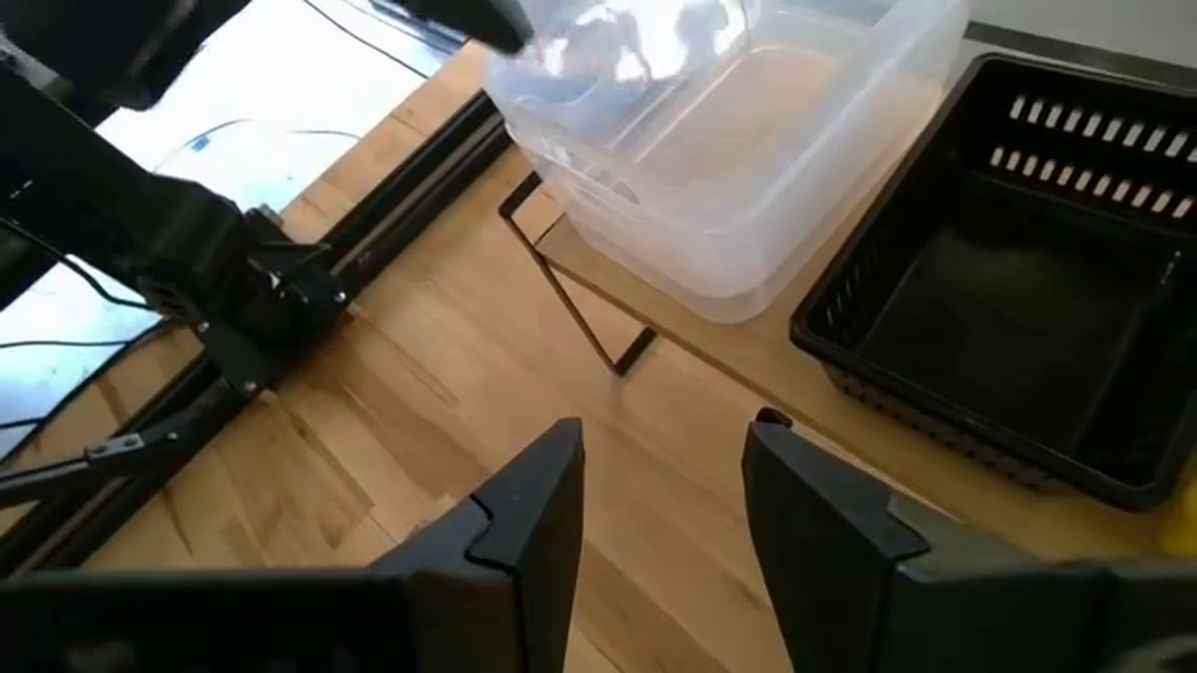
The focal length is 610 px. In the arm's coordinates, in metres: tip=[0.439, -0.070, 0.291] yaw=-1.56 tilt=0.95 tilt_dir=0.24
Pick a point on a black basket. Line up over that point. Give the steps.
Black basket: pixel (1010, 337)
Where the gripper would land: (781, 630)
Offset right in the image ~ 0.114 m
Offset up in the image ~ 0.091 m
Image right, in the arm's axes = (cos(yaw), sin(yaw)) = (cos(-1.56), sin(-1.56)) = (0.011, -1.000)
Image up, in the arm's axes = (-sin(yaw), cos(yaw)) = (1.000, 0.011)
Move = offset right * image right + offset up * image up = 0.114 * (0.011, -1.000) + 0.091 * (1.000, 0.011) = (0.092, -0.113) m
Target = tip + move = (0.439, -0.070) + (0.092, -0.113) = (0.531, -0.183) m
Distance to move = sqrt(0.092**2 + (-0.113)**2) = 0.146 m
Lined up to begin with (within 0.02 m)? 0.146 >= 0.02, so no
